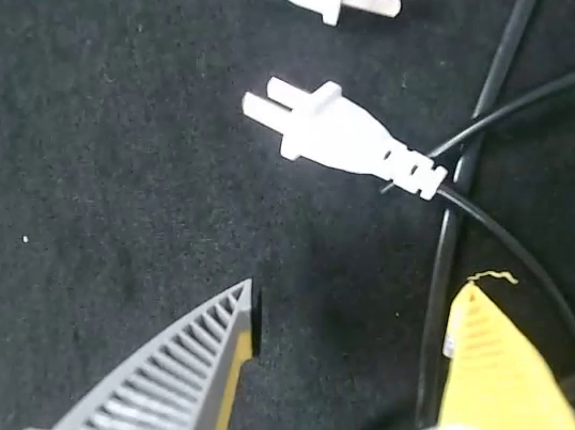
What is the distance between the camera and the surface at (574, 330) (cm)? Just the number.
11.8
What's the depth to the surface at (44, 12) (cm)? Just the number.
17.0
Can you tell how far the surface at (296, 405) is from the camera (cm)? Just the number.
13.8
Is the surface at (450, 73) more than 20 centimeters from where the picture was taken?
Nope.
